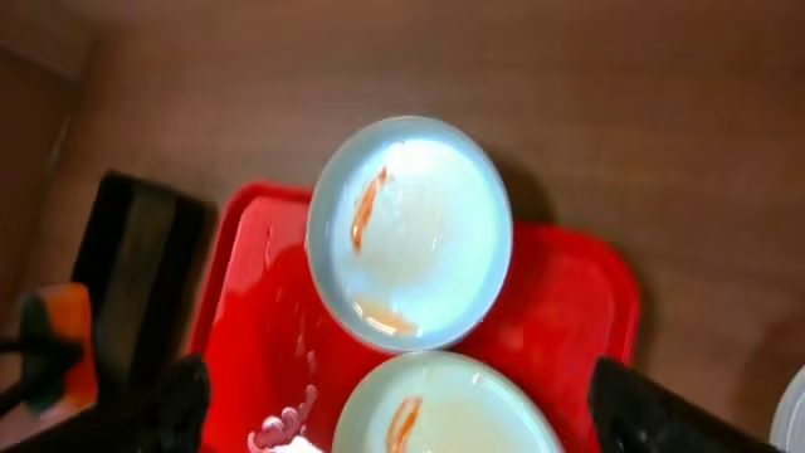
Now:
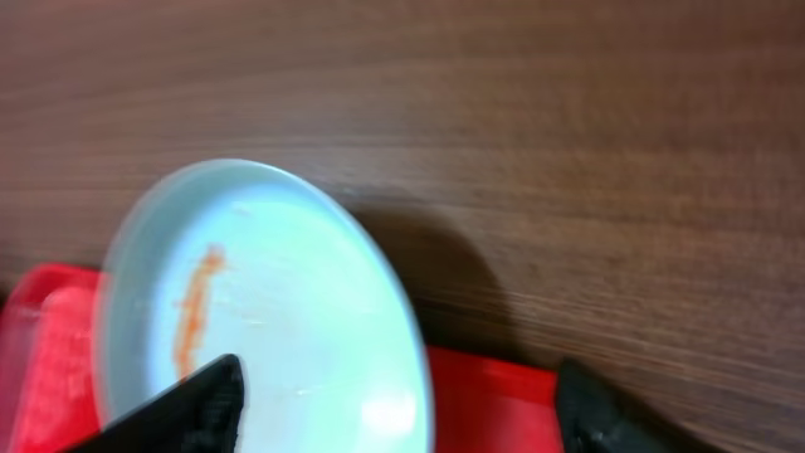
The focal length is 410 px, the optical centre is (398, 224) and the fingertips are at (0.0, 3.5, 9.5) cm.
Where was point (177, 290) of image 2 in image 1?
[359, 192]
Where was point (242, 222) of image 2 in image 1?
[400, 156]
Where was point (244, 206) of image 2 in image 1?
[404, 147]
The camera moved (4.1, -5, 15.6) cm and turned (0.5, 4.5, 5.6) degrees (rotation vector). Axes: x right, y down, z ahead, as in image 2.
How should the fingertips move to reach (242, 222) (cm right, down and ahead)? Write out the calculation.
In image 1: (400, 156)
Lens distortion: small
With the camera's turn undone = (400, 156) rotated by (-0.5, -4.5, -5.6) degrees = (361, 161)
Shift in x = 361 − 242 = 119 px
Pixels from centre = 361 − 398 = -37 px
Depth = (focal length × move right − pixels from centre × move ahead) ÷ shift = (410 × 4.1 − (-37) × 15.6) ÷ 119 = (1681 − (-577.2)) ÷ 119 = 2258.2 ÷ 119 = 19.0 cm
Right of the camera = (x − centre x) × depth ÷ focal length = (242 − 398) × 19.0 ÷ 410 = -7.2 cm
Down from the camera = (y − centre y) × depth ÷ focal length = (222 − 224) × 19.0 ÷ 410 = -0.1 cm
Offset = (right, down, depth) − fingertips = (-7.2, -0.1, 19.0) − (0.0, 3.5, 9.5) = (-7.2, -3.6, 9.5) cm
Would closing now pinch that exact spot? no
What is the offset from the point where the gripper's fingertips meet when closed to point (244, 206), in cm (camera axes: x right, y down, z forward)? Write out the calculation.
In image 1: (404, 147)
Lens distortion: small
With the camera's turn undone = (404, 147) rotated by (-0.5, -4.5, -5.6) degrees = (364, 152)
Shift in x = 364 − 244 = 120 px
Pixels from centre = 364 − 398 = -34 px
Depth = (focal length × move right − pixels from centre × move ahead) ÷ shift = (410 × 4.1 − (-34) × 15.6) ÷ 120 = (1681 − (-530.4)) ÷ 120 = 2211.4 ÷ 120 = 18.4 cm
Right of the camera = (x − centre x) × depth ÷ focal length = (244 − 398) × 18.4 ÷ 410 = -6.9 cm
Down from the camera = (y − centre y) × depth ÷ focal length = (206 − 224) × 18.4 ÷ 410 = -0.8 cm
Offset = (right, down, depth) − fingertips = (-6.9, -0.8, 18.4) − (0.0, 3.5, 9.5) = (-6.9, -4.3, 8.9) cm
Would closing now pinch that exact spot? no
